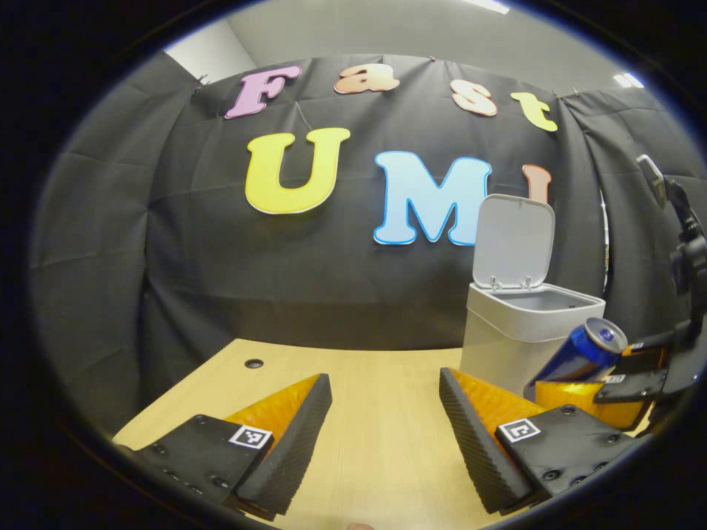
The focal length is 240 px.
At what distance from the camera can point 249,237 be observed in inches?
27.28

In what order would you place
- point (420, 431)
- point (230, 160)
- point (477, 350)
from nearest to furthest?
point (420, 431)
point (477, 350)
point (230, 160)

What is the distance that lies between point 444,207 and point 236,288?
29.13 inches

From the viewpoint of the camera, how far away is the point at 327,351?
70.2cm

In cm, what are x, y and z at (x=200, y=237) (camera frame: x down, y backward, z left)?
(-11.2, -68.6, 52.9)

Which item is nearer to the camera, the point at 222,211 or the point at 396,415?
the point at 396,415

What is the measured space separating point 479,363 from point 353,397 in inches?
11.08

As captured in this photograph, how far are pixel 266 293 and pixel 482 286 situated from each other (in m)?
0.614

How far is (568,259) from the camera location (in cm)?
71.4

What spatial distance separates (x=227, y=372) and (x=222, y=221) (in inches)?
20.58

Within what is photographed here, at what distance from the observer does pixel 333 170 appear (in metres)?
0.679

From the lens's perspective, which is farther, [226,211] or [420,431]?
[226,211]

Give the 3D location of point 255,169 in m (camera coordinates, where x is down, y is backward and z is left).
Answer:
(-0.352, -0.666, 0.324)

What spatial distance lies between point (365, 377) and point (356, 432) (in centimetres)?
21.5

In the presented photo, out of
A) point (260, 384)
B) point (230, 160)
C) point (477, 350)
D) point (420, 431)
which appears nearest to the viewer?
point (420, 431)

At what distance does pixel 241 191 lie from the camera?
2.222ft

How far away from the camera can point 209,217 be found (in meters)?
0.680

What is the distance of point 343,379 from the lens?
523mm

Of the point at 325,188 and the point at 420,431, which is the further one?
the point at 325,188

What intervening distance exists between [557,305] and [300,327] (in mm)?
725

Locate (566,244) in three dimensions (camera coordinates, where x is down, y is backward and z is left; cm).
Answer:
(-11.5, -71.0, -91.9)

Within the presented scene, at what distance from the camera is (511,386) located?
25.6 cm

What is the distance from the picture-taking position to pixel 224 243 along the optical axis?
0.692 meters
